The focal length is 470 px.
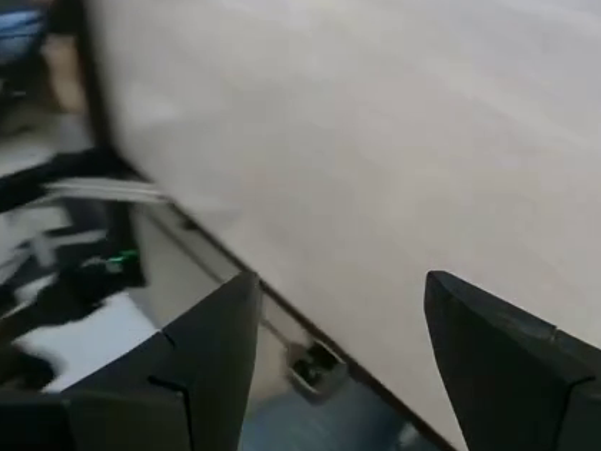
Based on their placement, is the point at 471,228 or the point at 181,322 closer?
the point at 181,322

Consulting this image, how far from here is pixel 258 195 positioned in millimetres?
459

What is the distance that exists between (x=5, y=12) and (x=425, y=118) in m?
1.535

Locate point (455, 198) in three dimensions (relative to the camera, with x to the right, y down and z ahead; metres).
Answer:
(0.096, -0.017, 0.285)

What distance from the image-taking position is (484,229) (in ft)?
0.913

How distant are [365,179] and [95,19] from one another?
0.432m

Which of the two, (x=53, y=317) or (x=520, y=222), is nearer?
(x=520, y=222)

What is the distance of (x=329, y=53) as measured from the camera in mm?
312

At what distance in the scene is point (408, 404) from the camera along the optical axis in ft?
1.357

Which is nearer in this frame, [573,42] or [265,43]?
[573,42]

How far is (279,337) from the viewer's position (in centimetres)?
55.2

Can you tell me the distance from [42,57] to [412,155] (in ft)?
1.491

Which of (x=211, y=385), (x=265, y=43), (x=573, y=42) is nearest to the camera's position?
(x=211, y=385)

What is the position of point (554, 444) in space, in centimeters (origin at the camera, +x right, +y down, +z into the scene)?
(3.5, 3.0, 6.4)

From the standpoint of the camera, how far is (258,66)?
375mm

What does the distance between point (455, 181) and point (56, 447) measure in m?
0.272

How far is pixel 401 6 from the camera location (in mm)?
257

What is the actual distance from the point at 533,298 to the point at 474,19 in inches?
6.34

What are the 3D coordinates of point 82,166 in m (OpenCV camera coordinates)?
(-0.297, -0.080, 0.639)

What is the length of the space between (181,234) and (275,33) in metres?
0.389

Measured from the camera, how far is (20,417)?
0.036m

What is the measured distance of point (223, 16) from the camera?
378mm

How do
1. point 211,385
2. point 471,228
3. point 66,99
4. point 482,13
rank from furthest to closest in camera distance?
point 66,99 > point 471,228 > point 482,13 > point 211,385
